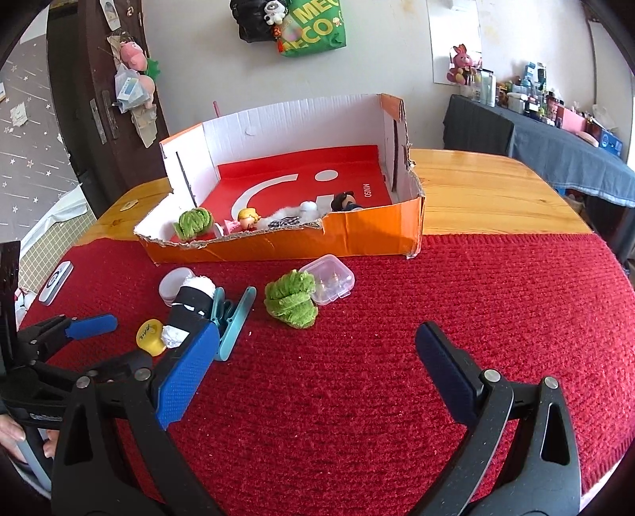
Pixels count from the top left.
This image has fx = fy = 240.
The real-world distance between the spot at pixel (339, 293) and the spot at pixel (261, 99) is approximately 1415 mm.
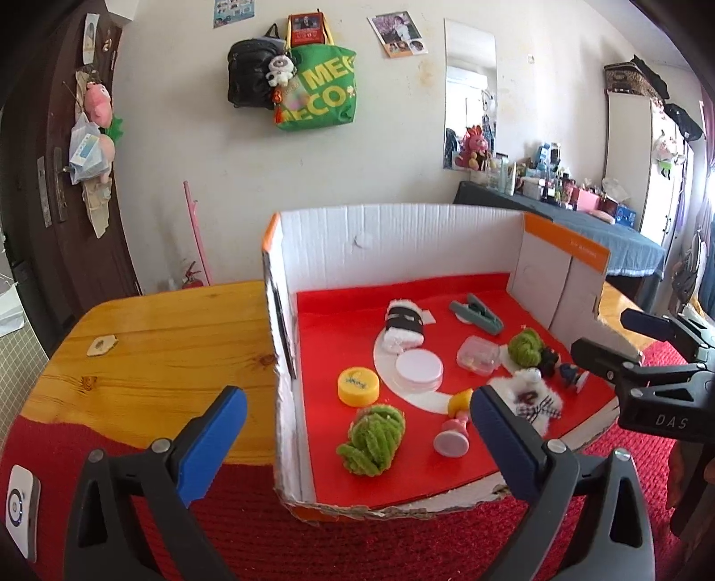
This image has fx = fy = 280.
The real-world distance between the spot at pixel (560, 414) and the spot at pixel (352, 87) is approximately 1163 mm.
